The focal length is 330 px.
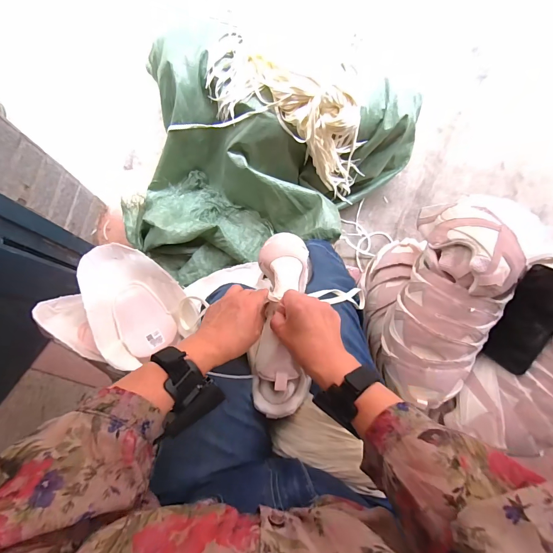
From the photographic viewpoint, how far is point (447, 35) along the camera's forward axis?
1297 millimetres

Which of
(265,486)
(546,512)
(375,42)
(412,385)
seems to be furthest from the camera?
(375,42)

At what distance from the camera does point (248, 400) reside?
446 millimetres

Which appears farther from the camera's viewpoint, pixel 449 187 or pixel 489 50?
pixel 489 50

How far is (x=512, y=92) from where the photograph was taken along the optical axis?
3.957 feet

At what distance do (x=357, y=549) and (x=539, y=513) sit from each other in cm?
13.3

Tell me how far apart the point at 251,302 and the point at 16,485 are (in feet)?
0.812

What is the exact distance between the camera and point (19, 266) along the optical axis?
683 millimetres

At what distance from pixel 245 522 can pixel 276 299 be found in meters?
0.244

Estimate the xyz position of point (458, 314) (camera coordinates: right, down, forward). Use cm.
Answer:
(27.6, 5.8, 49.6)

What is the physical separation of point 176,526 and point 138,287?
38.4 centimetres

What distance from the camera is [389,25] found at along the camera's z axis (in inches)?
49.59

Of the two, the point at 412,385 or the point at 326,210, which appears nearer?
the point at 412,385

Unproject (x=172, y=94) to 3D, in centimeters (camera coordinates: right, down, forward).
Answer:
(-26.0, -45.2, 81.2)

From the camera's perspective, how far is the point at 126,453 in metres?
0.272

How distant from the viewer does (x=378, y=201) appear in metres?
1.021

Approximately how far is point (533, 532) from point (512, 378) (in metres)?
0.353

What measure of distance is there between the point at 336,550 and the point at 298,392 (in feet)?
0.704

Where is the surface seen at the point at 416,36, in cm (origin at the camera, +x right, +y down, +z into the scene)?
(53.3, -91.1, 124.7)

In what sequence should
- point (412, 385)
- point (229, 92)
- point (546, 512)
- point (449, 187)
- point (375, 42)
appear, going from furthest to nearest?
point (375, 42) → point (449, 187) → point (229, 92) → point (412, 385) → point (546, 512)

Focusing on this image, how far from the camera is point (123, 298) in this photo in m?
0.534

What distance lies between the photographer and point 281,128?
751 mm

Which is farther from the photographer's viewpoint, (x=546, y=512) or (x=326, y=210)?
(x=326, y=210)
